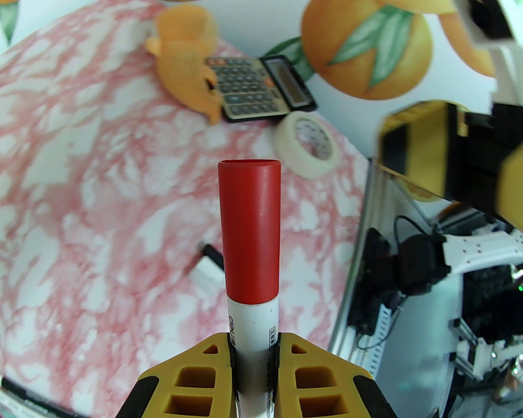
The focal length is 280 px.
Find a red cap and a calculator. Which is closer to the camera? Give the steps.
Red cap: at (249, 183), depth ≈ 6.4 cm
Calculator: at (264, 87), depth ≈ 44.3 cm
Comparison: 6.4 < 44.3
Answer: red cap
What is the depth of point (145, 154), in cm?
31.5
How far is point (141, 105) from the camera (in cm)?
33.4
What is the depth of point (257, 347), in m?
0.074
